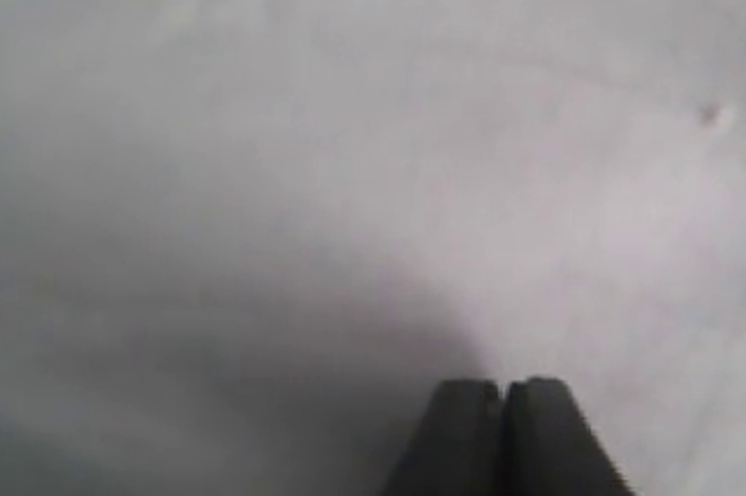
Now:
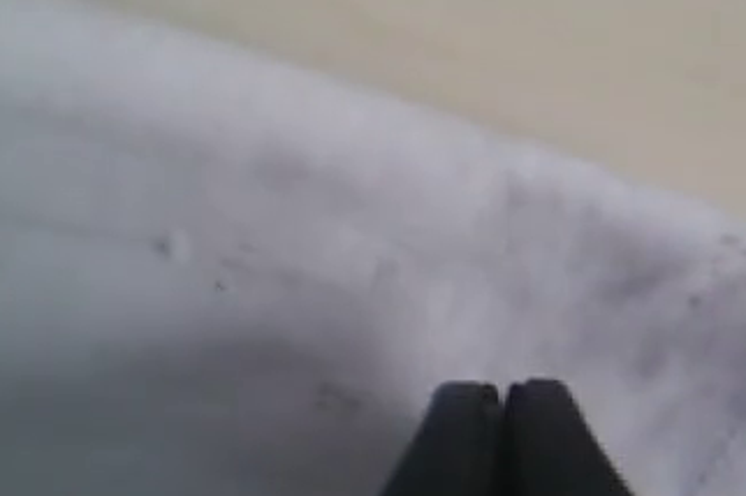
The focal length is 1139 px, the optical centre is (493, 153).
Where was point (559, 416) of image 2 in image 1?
on the gripper
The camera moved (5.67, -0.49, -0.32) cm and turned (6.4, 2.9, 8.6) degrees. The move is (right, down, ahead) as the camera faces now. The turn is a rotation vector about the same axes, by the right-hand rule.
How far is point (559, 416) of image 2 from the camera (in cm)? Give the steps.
Same point in image 1: it moves with the camera, so can't triangulate
Depth by eye ≈ 10.7 cm
